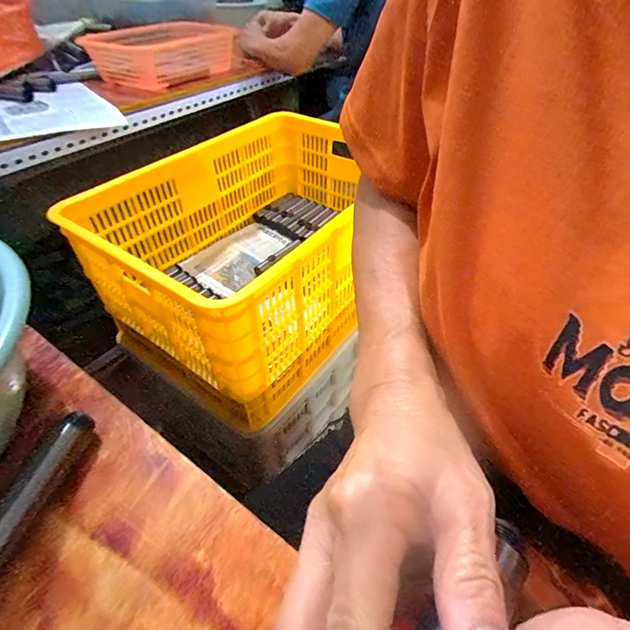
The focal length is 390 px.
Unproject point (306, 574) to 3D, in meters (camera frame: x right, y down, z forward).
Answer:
(-0.003, 0.099, 0.148)

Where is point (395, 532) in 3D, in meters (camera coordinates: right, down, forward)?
(0.029, 0.079, 0.140)

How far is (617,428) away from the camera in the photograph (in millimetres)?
140

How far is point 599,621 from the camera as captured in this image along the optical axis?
0.124m

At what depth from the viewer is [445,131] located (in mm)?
188

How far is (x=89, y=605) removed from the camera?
21.0 centimetres

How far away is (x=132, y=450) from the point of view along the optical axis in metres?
0.269

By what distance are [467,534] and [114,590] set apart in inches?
7.72

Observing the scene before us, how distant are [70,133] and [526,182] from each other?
0.869 m

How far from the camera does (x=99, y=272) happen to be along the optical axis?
2.151 feet

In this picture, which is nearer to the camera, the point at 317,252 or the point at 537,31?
the point at 537,31

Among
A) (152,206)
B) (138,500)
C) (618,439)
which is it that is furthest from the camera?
(152,206)

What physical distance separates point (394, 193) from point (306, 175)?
0.761m

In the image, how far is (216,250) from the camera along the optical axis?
0.918 metres

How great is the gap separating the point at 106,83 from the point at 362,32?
2.212 feet

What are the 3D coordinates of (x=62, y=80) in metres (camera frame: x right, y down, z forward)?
(-0.614, -0.570, 0.937)

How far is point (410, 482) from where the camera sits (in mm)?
150

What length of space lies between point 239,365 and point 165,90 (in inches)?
28.00

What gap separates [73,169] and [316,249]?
620mm

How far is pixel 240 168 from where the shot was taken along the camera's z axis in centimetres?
91.2

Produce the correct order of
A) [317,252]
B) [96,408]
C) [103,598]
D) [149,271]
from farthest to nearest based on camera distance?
[317,252] → [149,271] → [96,408] → [103,598]

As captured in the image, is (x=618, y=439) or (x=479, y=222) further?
(x=479, y=222)

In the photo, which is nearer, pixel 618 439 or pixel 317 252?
pixel 618 439
